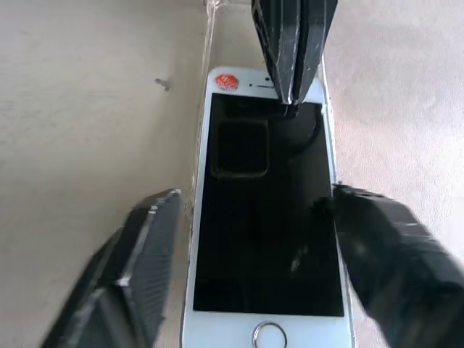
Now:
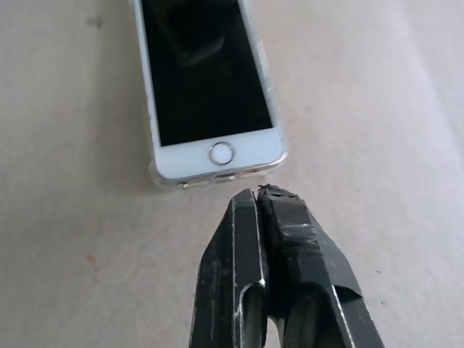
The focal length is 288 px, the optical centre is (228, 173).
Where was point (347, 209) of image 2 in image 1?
out of view
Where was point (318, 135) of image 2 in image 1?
hidden
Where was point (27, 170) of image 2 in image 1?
[26, 244]
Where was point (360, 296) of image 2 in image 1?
on the gripper
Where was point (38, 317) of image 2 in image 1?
out of view
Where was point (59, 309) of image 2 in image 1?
out of view
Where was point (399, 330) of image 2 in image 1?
out of view
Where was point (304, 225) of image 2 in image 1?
on the gripper
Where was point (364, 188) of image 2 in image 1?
out of view
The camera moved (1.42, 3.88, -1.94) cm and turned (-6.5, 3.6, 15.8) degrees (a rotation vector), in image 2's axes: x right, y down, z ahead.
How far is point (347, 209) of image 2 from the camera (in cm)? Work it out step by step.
Match in image 1: out of view, so can't triangulate
Estimated depth ≈ 13.9 cm
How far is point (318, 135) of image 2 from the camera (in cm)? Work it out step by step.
Match in image 1: hidden, so can't triangulate
Estimated depth ≈ 14.5 cm
